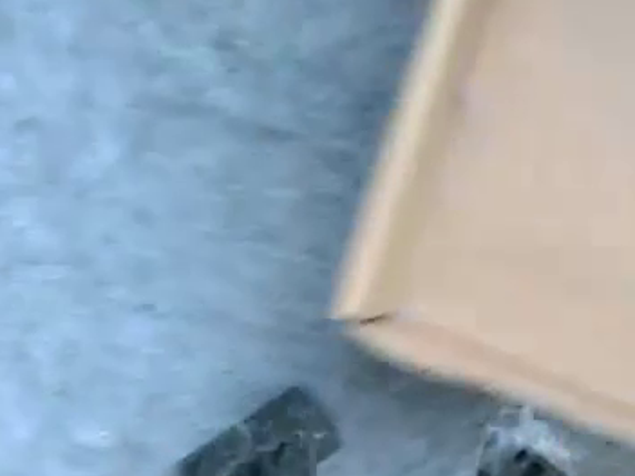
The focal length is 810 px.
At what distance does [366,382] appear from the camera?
0.626ft

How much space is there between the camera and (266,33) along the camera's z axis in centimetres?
20.0

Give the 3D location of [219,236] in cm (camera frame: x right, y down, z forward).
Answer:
(-2.3, 0.0, 19.8)

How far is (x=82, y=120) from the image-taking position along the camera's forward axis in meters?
0.20

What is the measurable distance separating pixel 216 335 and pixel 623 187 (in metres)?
0.10

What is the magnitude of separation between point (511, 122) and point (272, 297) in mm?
69

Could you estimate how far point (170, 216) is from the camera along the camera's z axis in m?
0.20

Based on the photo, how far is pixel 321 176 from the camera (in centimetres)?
19.6

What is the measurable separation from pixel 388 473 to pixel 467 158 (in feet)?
0.25

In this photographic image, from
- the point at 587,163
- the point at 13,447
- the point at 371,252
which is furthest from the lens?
the point at 13,447

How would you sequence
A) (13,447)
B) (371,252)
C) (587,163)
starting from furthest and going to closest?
(13,447)
(587,163)
(371,252)

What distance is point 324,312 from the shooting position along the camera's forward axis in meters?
0.19

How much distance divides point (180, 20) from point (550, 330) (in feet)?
0.38

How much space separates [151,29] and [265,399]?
0.09m

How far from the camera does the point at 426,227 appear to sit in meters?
0.19

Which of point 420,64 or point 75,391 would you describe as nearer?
point 420,64

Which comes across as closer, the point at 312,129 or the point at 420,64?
the point at 420,64

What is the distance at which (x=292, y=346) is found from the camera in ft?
0.64

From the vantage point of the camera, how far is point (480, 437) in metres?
0.19

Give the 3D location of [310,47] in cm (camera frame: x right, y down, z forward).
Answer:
(-0.1, -4.5, 19.8)

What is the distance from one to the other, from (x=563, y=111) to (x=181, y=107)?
90 mm

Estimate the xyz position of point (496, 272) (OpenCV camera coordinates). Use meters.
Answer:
(0.041, 0.008, 0.185)

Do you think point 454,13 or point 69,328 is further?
point 69,328
